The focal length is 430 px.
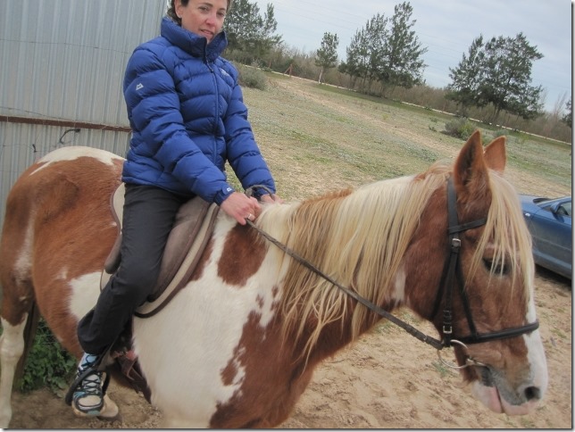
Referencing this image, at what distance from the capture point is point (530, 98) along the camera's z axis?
4938cm

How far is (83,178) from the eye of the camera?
2725mm

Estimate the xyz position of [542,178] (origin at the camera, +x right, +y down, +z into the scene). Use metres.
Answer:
(11.00, -1.60, 18.61)

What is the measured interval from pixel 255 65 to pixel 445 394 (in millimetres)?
50139

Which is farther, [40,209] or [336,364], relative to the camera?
[336,364]

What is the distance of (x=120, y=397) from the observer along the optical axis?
3.29 meters

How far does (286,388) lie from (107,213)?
4.68 ft

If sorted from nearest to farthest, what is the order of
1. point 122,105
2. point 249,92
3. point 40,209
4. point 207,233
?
point 207,233 → point 40,209 → point 122,105 → point 249,92

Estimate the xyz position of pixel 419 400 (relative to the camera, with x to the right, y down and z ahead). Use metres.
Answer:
(1.18, 1.65, 3.86)

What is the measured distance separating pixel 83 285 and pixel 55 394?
4.82 ft

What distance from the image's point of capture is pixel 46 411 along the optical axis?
10.2 ft

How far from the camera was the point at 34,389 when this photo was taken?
3.25 metres

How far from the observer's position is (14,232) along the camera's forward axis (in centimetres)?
283

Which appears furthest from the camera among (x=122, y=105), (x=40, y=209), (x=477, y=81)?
(x=477, y=81)

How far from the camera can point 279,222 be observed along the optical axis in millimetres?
2006

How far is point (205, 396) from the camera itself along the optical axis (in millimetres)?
1902

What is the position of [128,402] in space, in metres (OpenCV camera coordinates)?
(-1.20, 1.41, 3.26)

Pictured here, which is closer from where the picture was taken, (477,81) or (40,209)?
(40,209)

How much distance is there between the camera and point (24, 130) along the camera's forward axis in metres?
3.32

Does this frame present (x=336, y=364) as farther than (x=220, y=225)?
Yes

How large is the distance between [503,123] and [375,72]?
18.3 meters

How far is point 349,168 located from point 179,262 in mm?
10278

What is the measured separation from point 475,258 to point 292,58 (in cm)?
6200
